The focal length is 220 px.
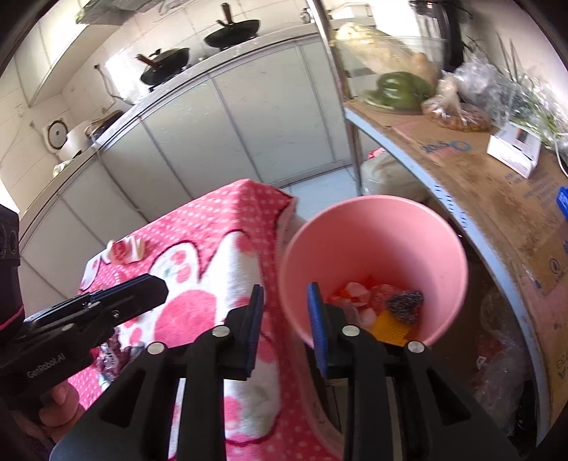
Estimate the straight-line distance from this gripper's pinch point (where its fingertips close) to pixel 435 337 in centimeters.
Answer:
14.7

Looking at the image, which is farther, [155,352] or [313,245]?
[313,245]

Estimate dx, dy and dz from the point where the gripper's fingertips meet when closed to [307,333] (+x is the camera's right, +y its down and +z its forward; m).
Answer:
(0.022, 0.065, 0.077)

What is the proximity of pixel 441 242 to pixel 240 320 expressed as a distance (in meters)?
0.264

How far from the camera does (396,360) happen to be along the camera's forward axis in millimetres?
63

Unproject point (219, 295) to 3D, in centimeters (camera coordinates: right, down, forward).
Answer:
(-7.0, 6.6, 22.2)

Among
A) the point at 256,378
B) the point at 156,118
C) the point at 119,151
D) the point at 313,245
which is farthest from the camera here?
the point at 119,151

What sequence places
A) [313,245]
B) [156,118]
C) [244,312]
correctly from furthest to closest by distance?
[156,118], [313,245], [244,312]

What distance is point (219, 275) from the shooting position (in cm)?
24.1

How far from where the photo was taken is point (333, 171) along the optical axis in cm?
114.1

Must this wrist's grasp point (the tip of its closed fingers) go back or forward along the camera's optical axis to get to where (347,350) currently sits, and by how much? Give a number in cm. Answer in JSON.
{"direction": "back", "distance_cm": 5.8}

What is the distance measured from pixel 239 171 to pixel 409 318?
99.6 cm

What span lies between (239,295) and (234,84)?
906 mm

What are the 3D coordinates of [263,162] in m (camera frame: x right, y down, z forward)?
(-0.107, -0.358, 1.056)

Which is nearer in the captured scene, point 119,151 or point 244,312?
point 244,312

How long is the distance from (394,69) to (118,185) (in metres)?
1.376

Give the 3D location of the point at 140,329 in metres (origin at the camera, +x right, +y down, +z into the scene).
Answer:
(-0.202, 0.133, 0.235)

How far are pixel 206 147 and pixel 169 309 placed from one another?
907 millimetres

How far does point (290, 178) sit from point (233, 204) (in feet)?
2.861

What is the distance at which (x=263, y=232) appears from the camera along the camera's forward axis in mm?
323

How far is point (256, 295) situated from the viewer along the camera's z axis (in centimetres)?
10.7

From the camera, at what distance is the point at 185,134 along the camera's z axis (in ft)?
2.902

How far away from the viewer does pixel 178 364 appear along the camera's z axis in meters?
0.062

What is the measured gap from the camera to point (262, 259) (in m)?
0.281

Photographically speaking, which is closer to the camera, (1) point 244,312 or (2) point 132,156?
(1) point 244,312

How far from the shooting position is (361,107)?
380 mm

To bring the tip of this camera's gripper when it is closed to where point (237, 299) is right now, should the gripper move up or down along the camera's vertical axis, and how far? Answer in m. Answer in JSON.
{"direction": "down", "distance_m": 0.029}
